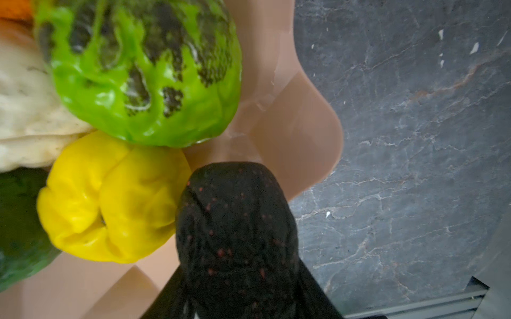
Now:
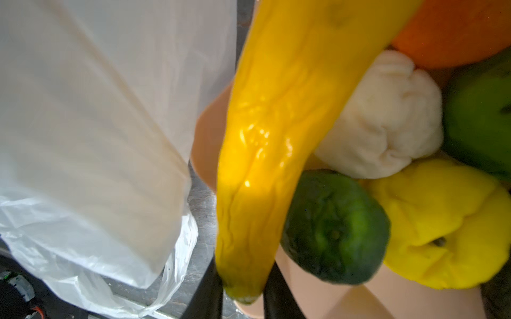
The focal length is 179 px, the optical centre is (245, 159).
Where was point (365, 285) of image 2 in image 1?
[137, 268]
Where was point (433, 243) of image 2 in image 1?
[92, 225]
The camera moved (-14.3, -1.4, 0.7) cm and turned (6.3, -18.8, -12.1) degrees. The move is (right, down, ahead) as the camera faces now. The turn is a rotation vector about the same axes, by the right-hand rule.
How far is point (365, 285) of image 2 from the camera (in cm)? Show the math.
Same point in image 1: (137, 268)
Lens distortion: small, but non-square pixels can throw off triangulation
Estimated depth ~ 13.8 cm
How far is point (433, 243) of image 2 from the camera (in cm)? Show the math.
Same point in image 1: (92, 225)
Lens distortion: small, but non-square pixels can throw off triangulation
Estimated depth ~ 9.2 cm
